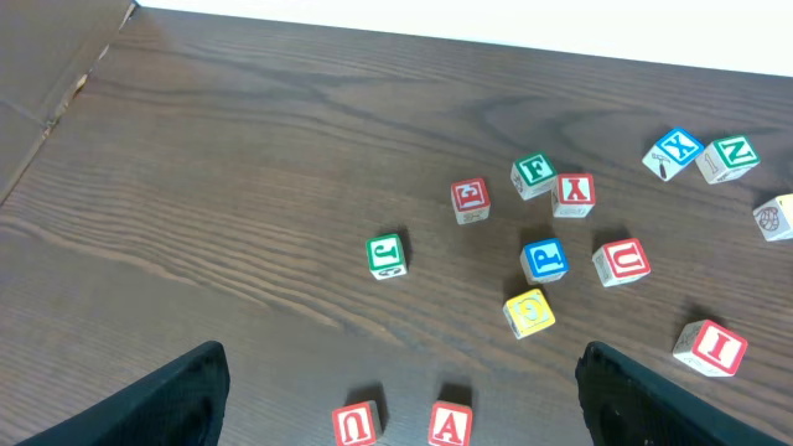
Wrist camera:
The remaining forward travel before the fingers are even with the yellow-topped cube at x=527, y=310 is 191 millimeters.
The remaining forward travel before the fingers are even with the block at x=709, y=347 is 156 millimeters.
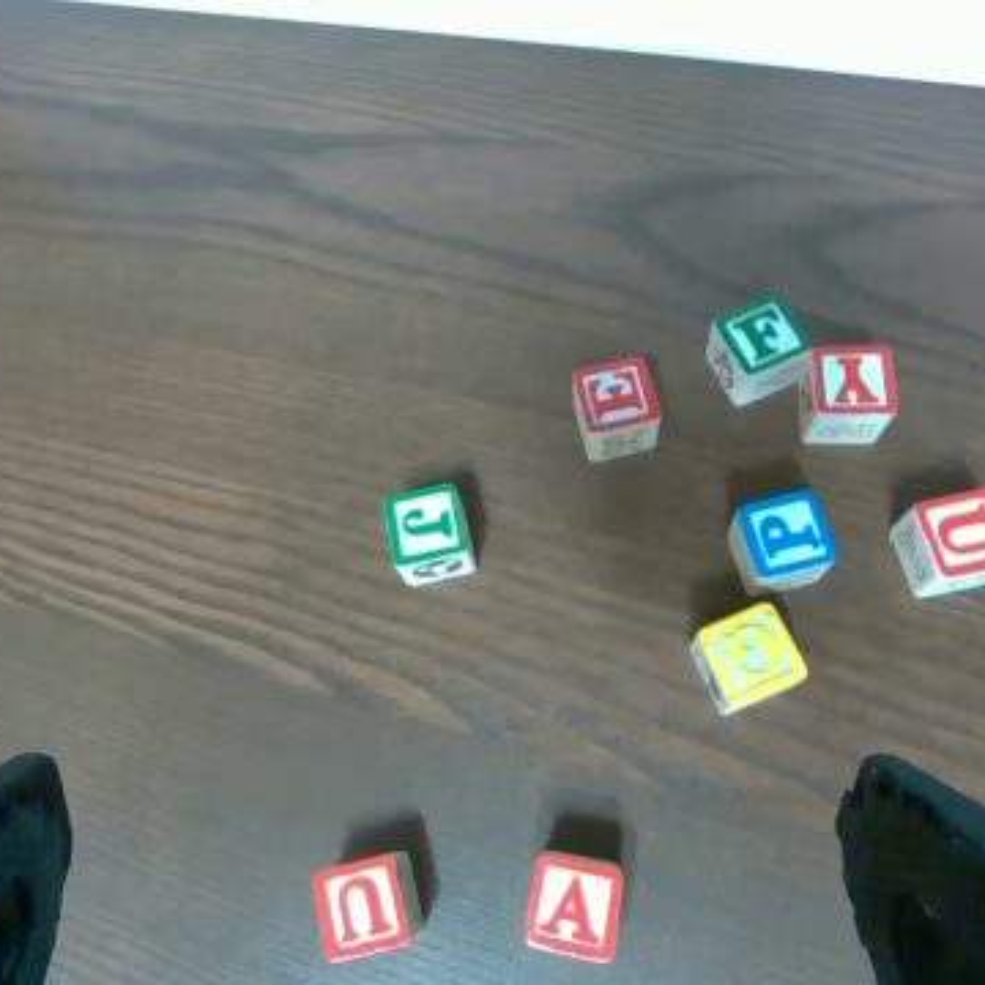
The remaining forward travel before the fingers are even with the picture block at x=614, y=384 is 277 millimeters.
